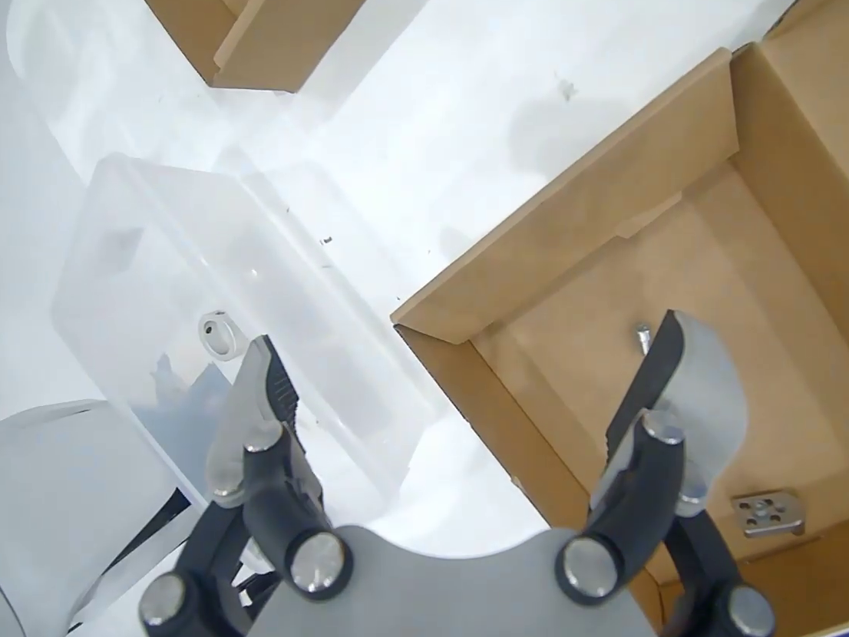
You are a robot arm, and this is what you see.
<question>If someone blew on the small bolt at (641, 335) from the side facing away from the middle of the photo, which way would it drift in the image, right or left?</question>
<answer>left</answer>
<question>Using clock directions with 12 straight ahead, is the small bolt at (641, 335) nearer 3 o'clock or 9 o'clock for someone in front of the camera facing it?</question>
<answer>9 o'clock</answer>
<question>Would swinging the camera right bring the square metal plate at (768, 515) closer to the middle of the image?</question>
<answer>yes</answer>
